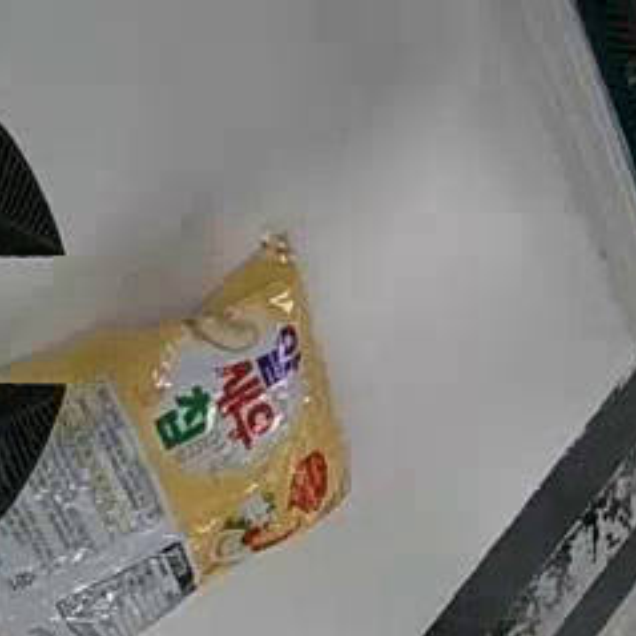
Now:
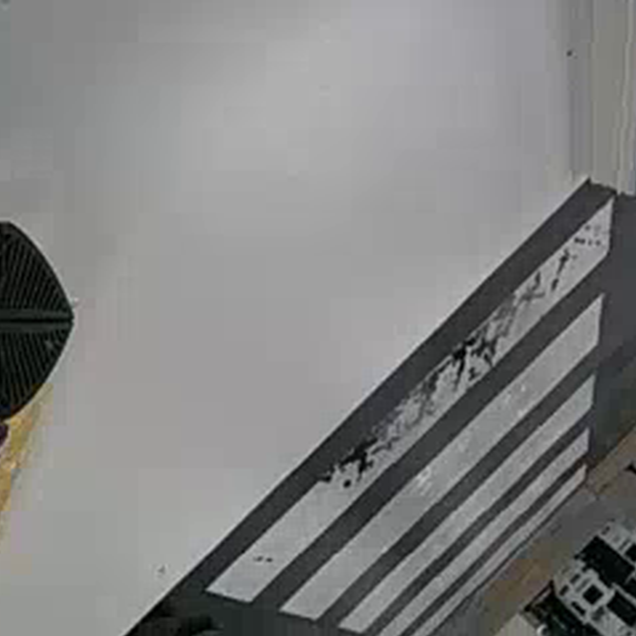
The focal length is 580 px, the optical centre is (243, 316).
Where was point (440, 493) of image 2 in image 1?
out of view
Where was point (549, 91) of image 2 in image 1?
[597, 283]
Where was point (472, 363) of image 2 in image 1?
[607, 528]
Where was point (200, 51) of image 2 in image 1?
[356, 301]
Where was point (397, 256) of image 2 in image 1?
[502, 416]
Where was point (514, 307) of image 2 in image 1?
out of view
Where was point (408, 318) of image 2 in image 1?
[521, 466]
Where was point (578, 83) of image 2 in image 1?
[619, 274]
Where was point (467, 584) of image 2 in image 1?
out of view
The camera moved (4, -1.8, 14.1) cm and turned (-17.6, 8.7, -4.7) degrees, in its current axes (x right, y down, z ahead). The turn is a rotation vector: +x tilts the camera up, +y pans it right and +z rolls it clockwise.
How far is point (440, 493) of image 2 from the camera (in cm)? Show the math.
In image 1: out of view, so can't triangulate
Depth by eye ≈ 319.5 cm
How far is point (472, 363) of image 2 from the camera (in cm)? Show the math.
In image 1: (607, 528)
Lens distortion: small
Without the rotation = (607, 528) rotated by (17.6, -8.7, 4.7) degrees = (467, 354)
Parallax in y = 354 − 363 = -9 px, too small to triangulate
Depth by eye ≈ 244.8 cm
